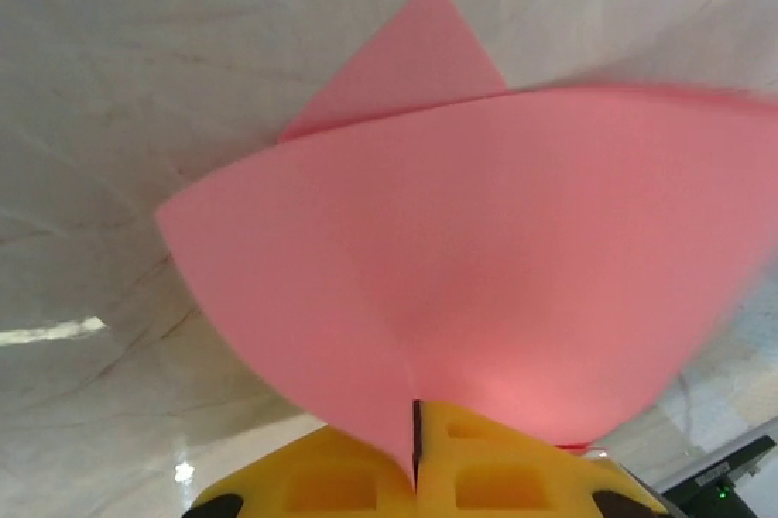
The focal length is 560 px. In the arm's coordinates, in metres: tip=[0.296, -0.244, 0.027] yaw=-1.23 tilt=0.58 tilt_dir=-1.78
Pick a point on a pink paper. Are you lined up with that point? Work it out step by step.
Pink paper: at (520, 259)
Spot straight below the gripper: (396, 401)
Error right in the picture ≈ 0.023 m
Error up in the picture ≈ 0.024 m
Picture right, in the arm's axes = (cos(yaw), sin(yaw)) = (cos(-1.23), sin(-1.23)) = (0.334, -0.942)
Picture up, in the arm's axes = (-sin(yaw), cos(yaw)) = (0.942, 0.334)
Move = error right × picture right + error up × picture up = 0.023 × (0.334, -0.942) + 0.024 × (0.942, 0.334) = (0.030, -0.014) m
Goal = tip + move = (0.296, -0.244) + (0.030, -0.014) = (0.326, -0.258) m
Length of the move = √(0.030² + (-0.014)²) = 0.033 m
Lined up (within 0.02 m)? 0.033 ≥ 0.02, so no
